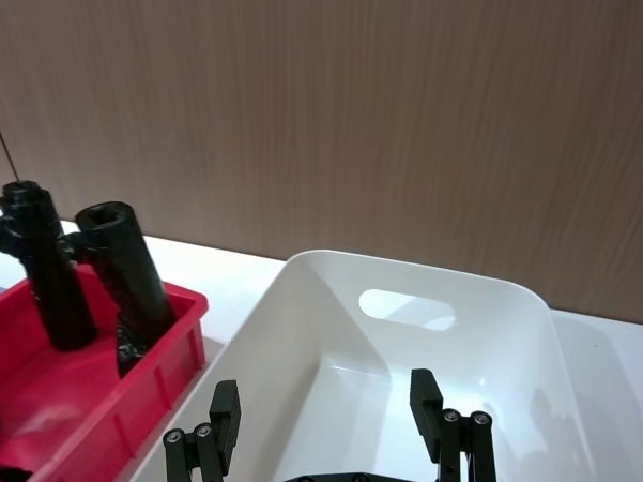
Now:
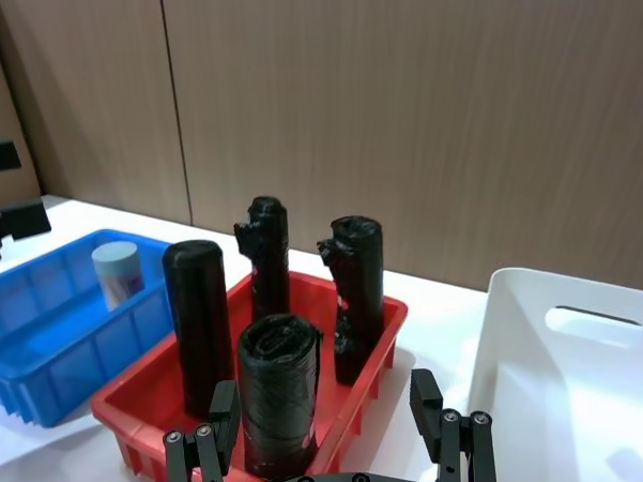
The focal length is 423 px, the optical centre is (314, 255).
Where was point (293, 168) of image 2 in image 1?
[122, 142]
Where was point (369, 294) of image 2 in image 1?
[139, 292]
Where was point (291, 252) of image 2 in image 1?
hidden
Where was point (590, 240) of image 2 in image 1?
[432, 210]
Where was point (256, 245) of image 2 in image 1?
[13, 243]
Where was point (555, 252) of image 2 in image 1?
[401, 224]
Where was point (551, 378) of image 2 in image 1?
[375, 369]
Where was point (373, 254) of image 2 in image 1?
[130, 247]
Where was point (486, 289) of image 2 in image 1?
hidden
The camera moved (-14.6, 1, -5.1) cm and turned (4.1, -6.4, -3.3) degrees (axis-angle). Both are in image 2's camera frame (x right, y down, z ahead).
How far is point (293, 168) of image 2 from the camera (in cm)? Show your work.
Match in image 1: (122, 142)
Lens distortion: small
Corrected for the turn = (122, 142) rotated by (-4.1, 6.4, 3.3) degrees = (185, 169)
Shift in x = 185 - 293 = -108 px
Pixels from centre = 185 - 314 = -129 px
Depth = (focal length × move right - pixels from centre × move ahead) / shift = (423 × (-14.6) - (-129) × (-5.1)) / (-108) = (-6175.8 - 657.9) / (-108) = -6833.7 / (-108) = 63.3 cm
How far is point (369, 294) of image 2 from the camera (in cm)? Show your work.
Match in image 1: (139, 292)
Lens distortion: small
Corrected for the turn = (139, 292) rotated by (-4.1, 6.4, 3.3) degrees = (188, 312)
Shift in x = 188 - 369 = -181 px
Pixels from centre = 188 - 314 = -126 px
Depth = (focal length × move right - pixels from centre × move ahead) / shift = (423 × (-14.6) - (-126) × (-5.1)) / (-181) = (-6175.8 - 642.6) / (-181) = -6818.4 / (-181) = 37.7 cm
